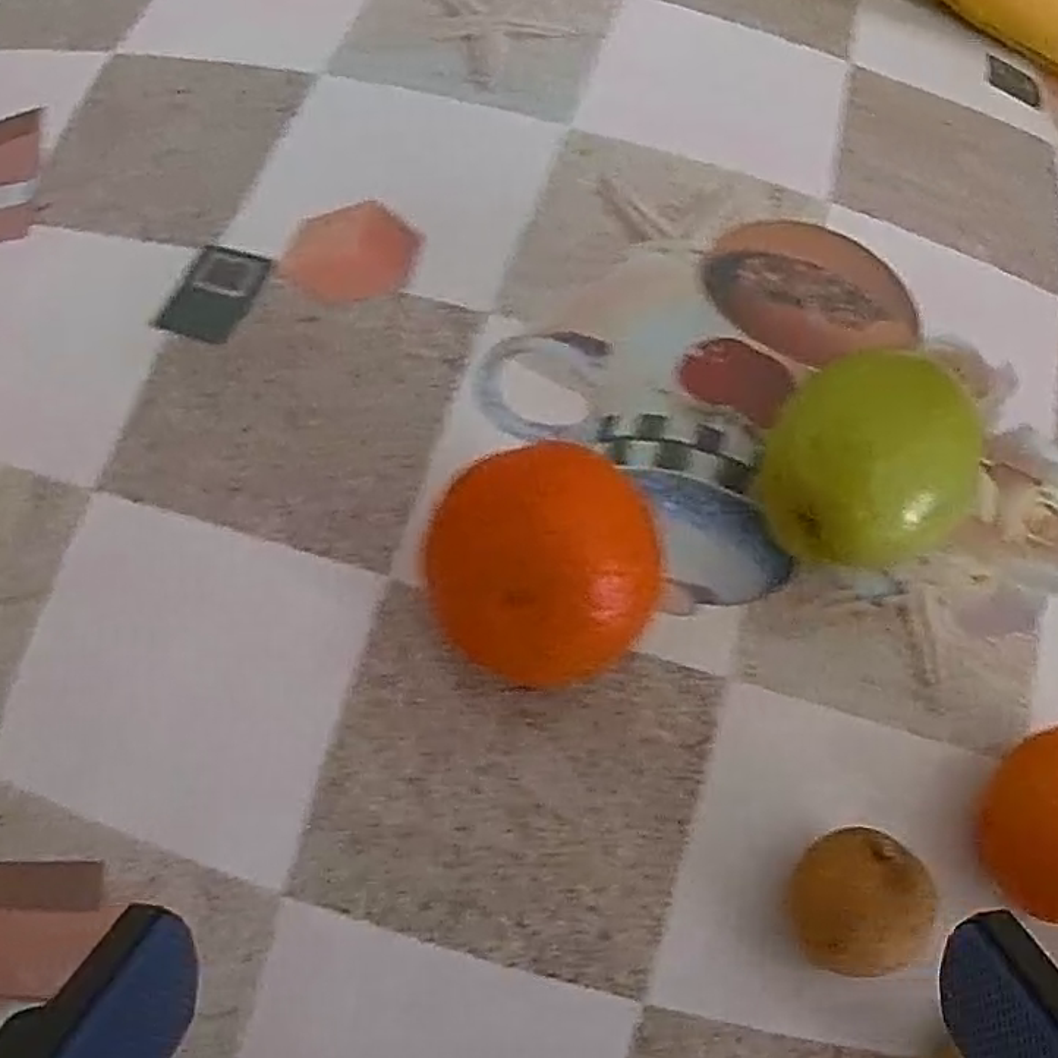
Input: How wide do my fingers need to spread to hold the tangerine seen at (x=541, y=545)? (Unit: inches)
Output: Roughly 1.5 inches
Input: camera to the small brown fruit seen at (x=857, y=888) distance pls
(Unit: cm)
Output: Roughly 13.9 centimetres
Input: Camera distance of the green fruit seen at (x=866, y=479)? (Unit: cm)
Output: Roughly 14.5 centimetres
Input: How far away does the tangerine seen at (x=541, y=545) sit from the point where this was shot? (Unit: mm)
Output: Roughly 135 millimetres
